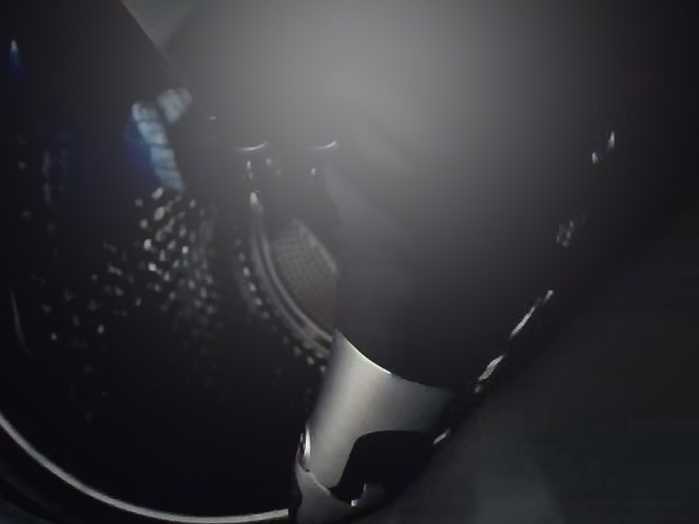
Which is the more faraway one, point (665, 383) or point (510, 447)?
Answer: point (510, 447)
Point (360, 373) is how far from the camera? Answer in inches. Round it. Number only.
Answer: 3
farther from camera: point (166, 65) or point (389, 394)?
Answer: point (166, 65)
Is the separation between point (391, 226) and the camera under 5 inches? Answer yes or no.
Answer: Yes.
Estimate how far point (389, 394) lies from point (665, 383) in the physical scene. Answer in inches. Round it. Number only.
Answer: 2
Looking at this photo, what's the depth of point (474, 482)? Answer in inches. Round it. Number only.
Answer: 2
